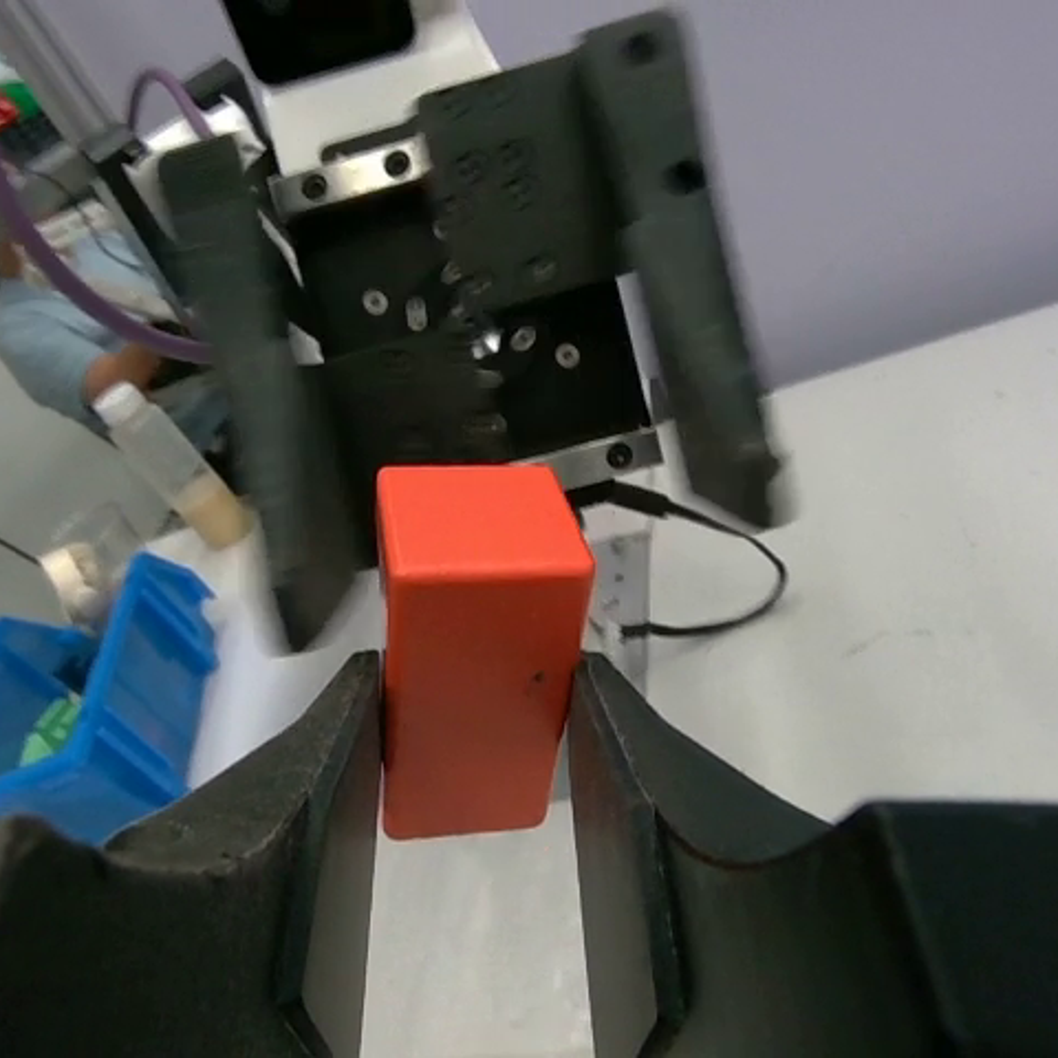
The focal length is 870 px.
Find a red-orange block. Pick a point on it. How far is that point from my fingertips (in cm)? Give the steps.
Where the fingertips would meet: pixel (483, 647), depth ≈ 14.9 cm
Red-orange block: pixel (486, 556), depth ≈ 12.7 cm
Ahead = object depth - fingertip depth = 12.7 - 14.9 = -2.2 cm
Right of the fingertips ≈ 0.1 cm
Down from the fingertips ≈ -1.6 cm
Distance = sqrt(ahead^2 + right^2 + down^2) = sqrt((-2.2)^2 + 0.1^2 + (-1.6)^2) = 2.7 cm
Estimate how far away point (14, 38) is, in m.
0.632
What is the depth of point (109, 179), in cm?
44.7
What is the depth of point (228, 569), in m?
0.826
